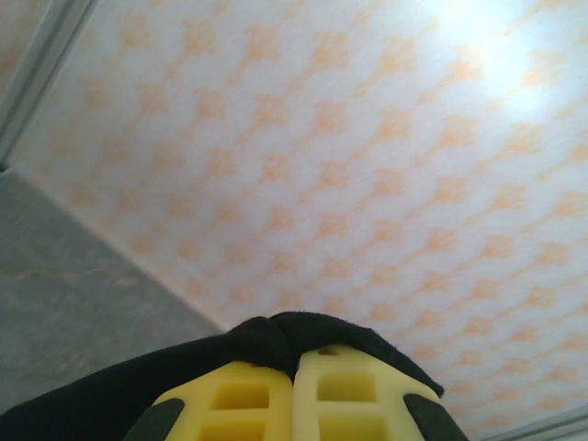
Seen from the camera, the spot at x=336, y=182 lies at a depth of 59.4 cm.
From the lens, the spot at x=424, y=361 is about 77.3 cm away.
The range from the camera to the spot at x=217, y=314 is 77.4 cm.
The actual distance between the spot at x=424, y=361 and the spot at x=121, y=164 is close to 72.1 cm.
Depth-wise, of the spot at x=71, y=379 and the spot at x=121, y=164, the nearer is the spot at x=71, y=379.
